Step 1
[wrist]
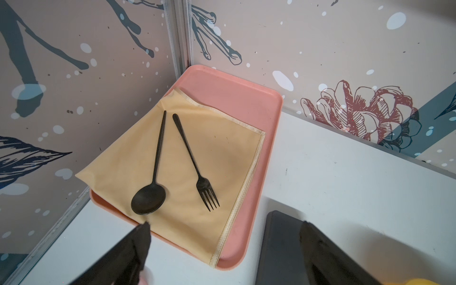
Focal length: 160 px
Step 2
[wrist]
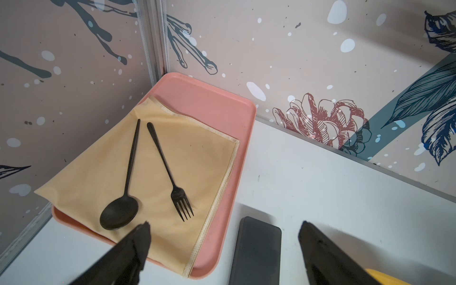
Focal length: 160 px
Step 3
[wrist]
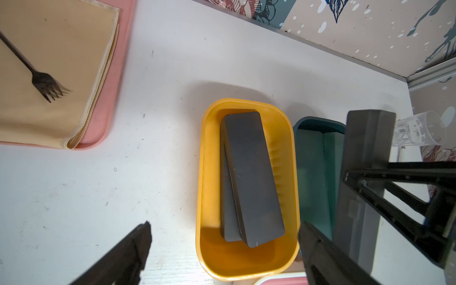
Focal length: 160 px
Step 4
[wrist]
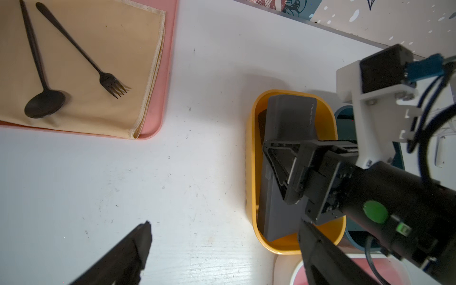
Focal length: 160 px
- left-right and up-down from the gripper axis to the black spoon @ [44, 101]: 0.27 m to the left, 0.03 m up
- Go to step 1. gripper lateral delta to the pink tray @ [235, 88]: 0.03 m to the right
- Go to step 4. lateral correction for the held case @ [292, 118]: right
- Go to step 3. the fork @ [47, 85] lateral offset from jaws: 0.27 m to the left
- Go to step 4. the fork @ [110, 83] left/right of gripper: left
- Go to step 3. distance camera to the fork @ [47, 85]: 0.24 m
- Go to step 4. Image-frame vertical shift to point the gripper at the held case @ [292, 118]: up
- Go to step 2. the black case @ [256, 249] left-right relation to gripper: right
